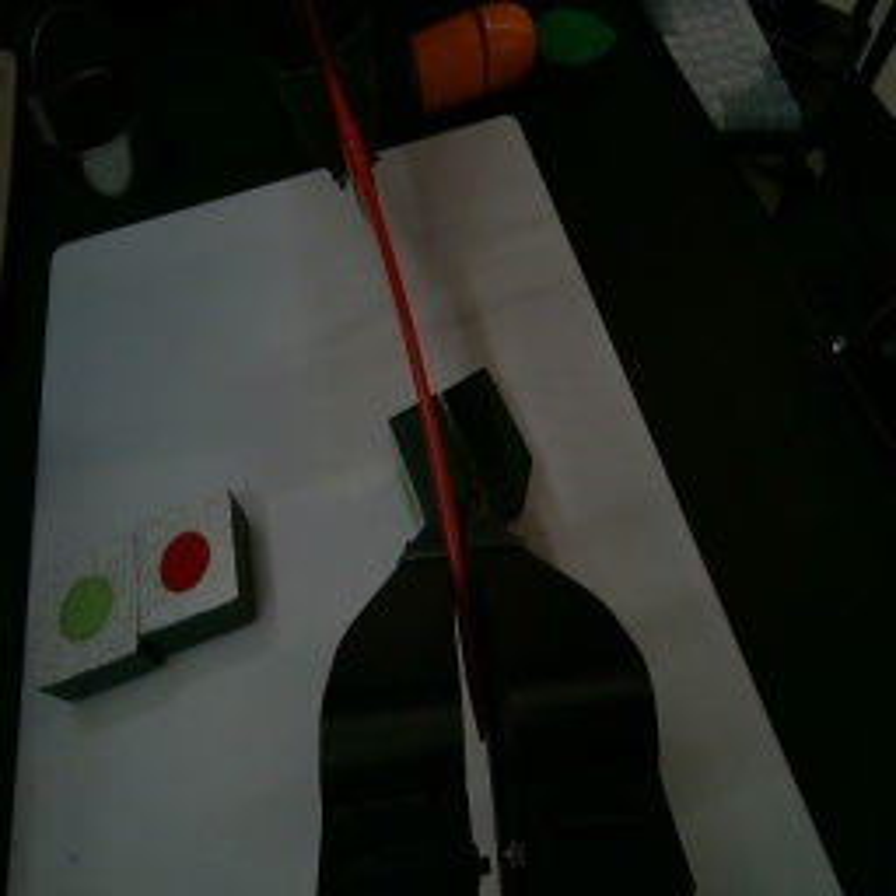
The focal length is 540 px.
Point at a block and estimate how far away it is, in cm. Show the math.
Position in the image: (194, 561)
Opposite edges: (143, 579), (251, 568)
Span in pixels = √((251 - 143)² + (579 - 568)²) = 109 px
Real span ≈ 3.7 cm
Distance from the camera = focal length × real span / span in pixels = 540 × 3.7 / 109 = 18.3 cm
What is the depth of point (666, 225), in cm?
26.2
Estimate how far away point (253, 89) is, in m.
0.311
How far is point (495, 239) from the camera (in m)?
0.263
